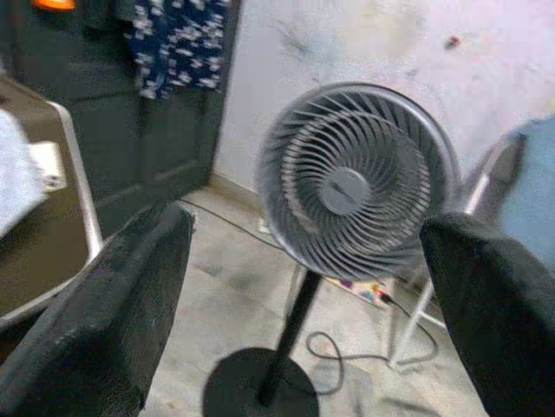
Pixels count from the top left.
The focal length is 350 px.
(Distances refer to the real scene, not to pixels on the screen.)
As the crow flies, the spot at pixel (482, 366) to the spot at pixel (138, 56) is 37.4 inches.
The spot at pixel (479, 194) is at a depth of 40.1 inches.
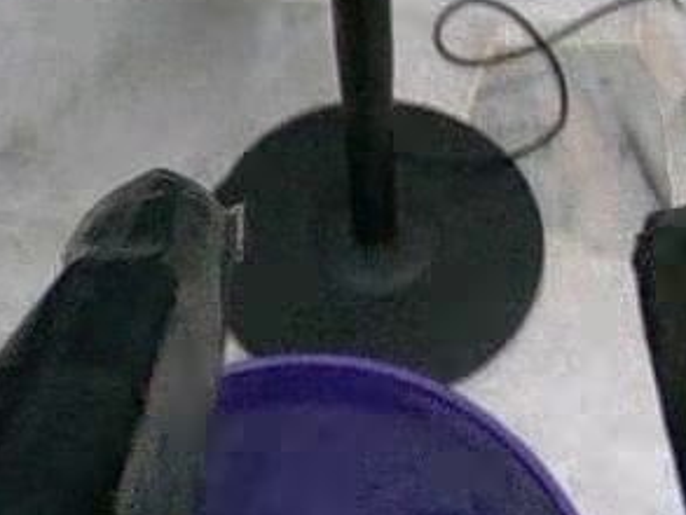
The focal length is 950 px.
As the crow flies, the spot at pixel (436, 22) to the spot at pixel (218, 76) is 8.7 inches.
The spot at pixel (673, 146) is at a depth of 33.2 inches.
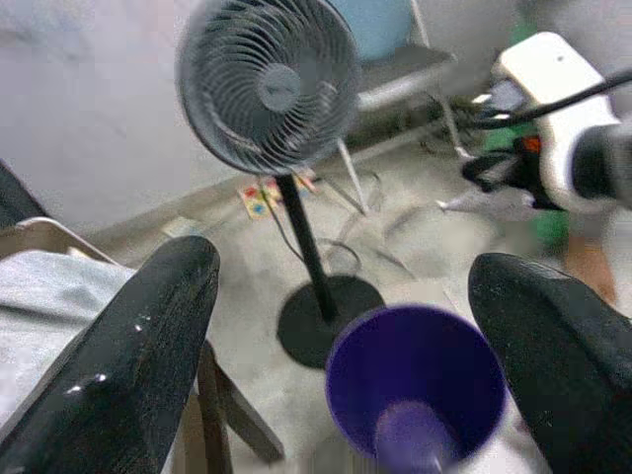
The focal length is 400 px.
As the crow flies, the spot at pixel (249, 142) to the spot at pixel (354, 208) is 30.2 inches.
The spot at pixel (583, 427) is at a depth of 2.5 inches.
